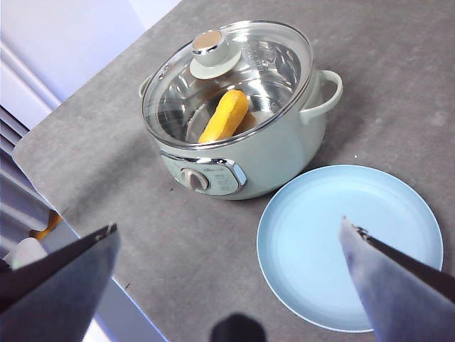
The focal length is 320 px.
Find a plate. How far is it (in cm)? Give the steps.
Location: (302, 263)
Edges: (280, 300), (408, 186)
Size in the image = √((408 − 280)² + (300 − 186)²) = 171 px
Physical size ≈ 20.1 cm
Depth = focal length × physical size / size in the image = 320 × 20.1 / 171 = 37.6 cm
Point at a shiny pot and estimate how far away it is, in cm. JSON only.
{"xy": [261, 58], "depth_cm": 47.1}
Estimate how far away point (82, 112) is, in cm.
75.3
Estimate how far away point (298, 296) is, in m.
0.36
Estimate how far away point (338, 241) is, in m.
0.39
